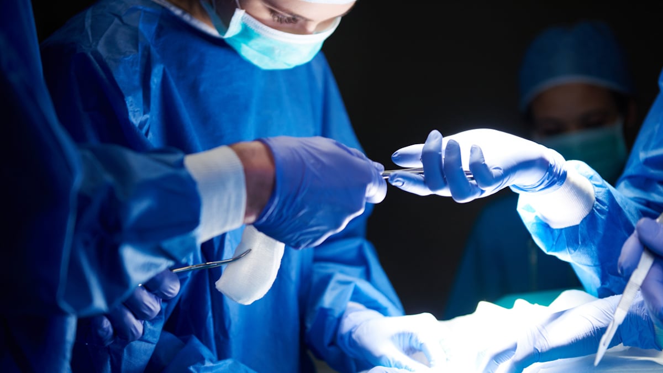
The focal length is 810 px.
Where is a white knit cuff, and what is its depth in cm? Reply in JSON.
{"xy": [219, 190], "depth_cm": 74.9}
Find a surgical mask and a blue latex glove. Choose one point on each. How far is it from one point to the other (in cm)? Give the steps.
Surgical mask: at (594, 148), depth ≈ 141.8 cm
Blue latex glove: at (482, 163), depth ≈ 85.3 cm
Gap in the image plane ≈ 30.3 cm
Depth gap = 141.8 - 85.3 = 56.5 cm
Straight-line distance = √(gap in the image plane² + depth gap²) = √(30.3² + 56.5²) = 64.1 cm
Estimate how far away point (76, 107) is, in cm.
88.5
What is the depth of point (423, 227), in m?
1.59
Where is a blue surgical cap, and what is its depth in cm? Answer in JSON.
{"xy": [574, 60], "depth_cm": 147.6}
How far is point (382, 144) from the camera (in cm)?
154.0
